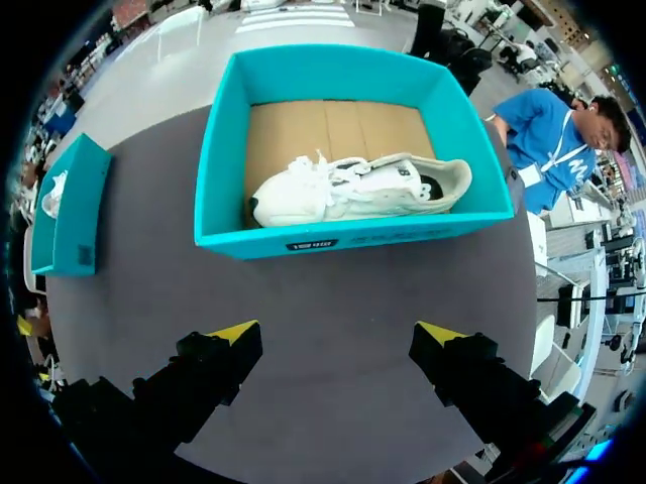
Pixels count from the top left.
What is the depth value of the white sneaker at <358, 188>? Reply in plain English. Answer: Along the camera's viewing axis, the white sneaker at <358, 188> is 0.227 m out.
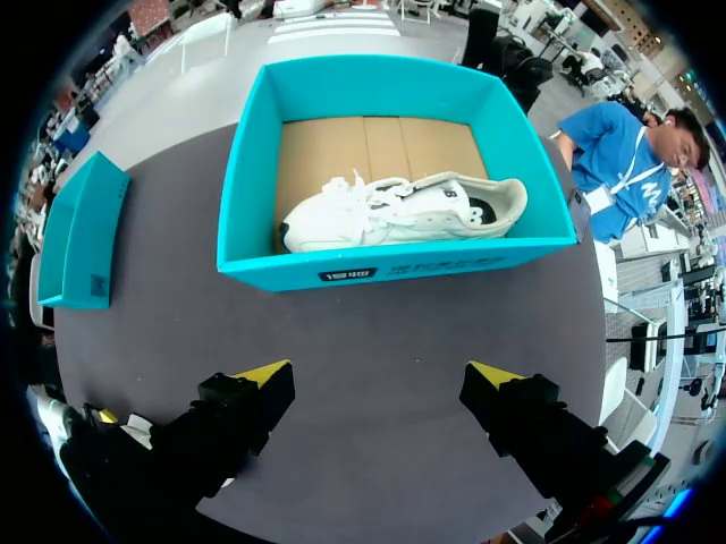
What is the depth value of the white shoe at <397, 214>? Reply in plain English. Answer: Along the camera's viewing axis, the white shoe at <397, 214> is 0.222 m out.
